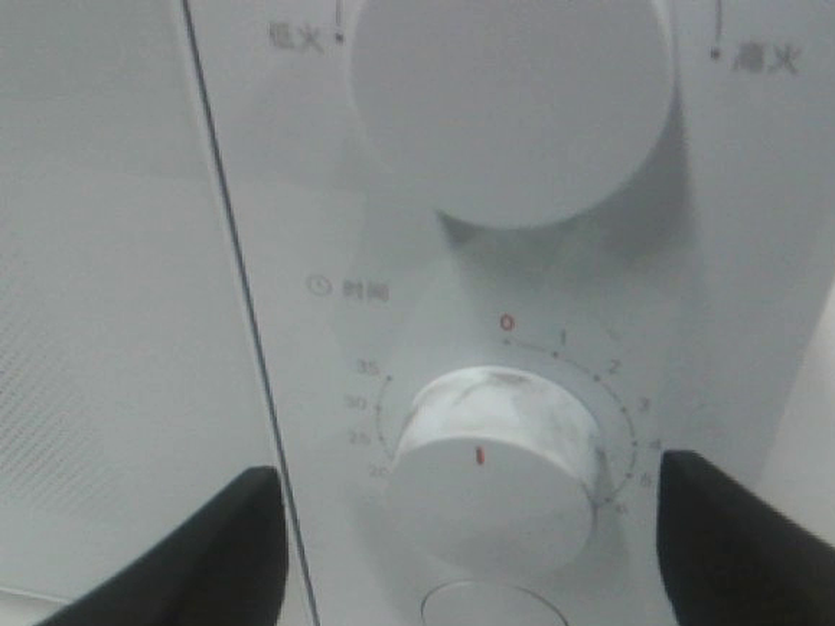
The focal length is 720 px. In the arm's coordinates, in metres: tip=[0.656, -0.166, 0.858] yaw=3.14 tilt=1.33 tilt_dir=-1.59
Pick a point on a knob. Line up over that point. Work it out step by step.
Knob: pixel (498, 460)
Where the gripper would land: (492, 563)
Gap right in the image ≈ 0.000 m
Gap up in the image ≈ 0.006 m
Image right, in the arm's axes = (cos(yaw), sin(yaw)) = (cos(3.14), sin(3.14)) = (-1.000, 0.002)
Image up, in the arm's axes = (-sin(yaw), cos(yaw)) = (-0.002, -1.000)
Move = gap right × image right + gap up × image up = 0.000 × (-1.000, 0.002) + 0.006 × (-0.002, -1.000) = (0.000, -0.006) m
New position = tip + move = (0.656, -0.166) + (0.000, -0.006) = (0.656, -0.172) m
Distance to move = √(0.000² + (-0.006)²) = 0.006 m
Already lined up (within 0.02 m)? 0.006 < 0.02, so yes
